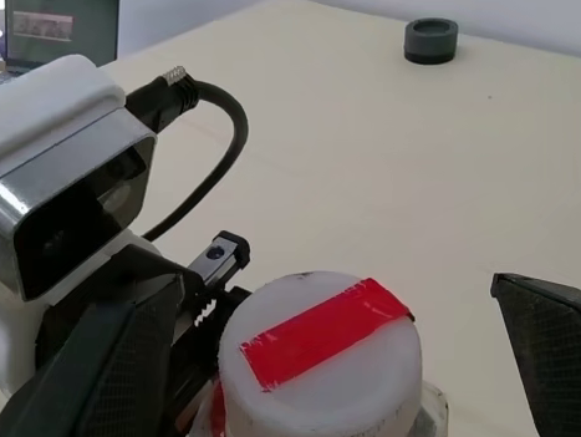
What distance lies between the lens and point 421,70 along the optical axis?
1.941 ft

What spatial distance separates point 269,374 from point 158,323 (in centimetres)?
2.7

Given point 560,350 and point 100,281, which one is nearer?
point 560,350

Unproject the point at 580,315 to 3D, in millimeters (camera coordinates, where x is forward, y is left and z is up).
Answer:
(75, -45, -15)

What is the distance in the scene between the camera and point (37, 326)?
0.420 feet

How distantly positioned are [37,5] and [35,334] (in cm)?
102.3

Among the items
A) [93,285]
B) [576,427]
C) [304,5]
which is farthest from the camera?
[304,5]

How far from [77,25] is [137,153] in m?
0.964

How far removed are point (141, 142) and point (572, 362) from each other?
9.6cm

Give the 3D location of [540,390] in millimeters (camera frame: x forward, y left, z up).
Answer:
(84, -44, -30)

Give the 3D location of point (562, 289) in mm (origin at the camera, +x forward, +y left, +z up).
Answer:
(86, -48, -13)

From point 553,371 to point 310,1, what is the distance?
2.707 ft

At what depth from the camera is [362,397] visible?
0.312 ft

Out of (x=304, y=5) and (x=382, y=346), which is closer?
(x=382, y=346)

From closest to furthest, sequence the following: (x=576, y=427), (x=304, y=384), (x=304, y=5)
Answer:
1. (x=576, y=427)
2. (x=304, y=384)
3. (x=304, y=5)

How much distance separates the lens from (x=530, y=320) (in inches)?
3.49

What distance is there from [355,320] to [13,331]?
8.7 centimetres

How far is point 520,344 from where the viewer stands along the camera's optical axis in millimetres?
92

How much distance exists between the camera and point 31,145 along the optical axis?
0.330 ft

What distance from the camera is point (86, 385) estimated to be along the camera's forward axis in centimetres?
6.2

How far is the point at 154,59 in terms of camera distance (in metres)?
0.710

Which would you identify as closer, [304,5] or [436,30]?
[436,30]

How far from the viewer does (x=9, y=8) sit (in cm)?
97.2
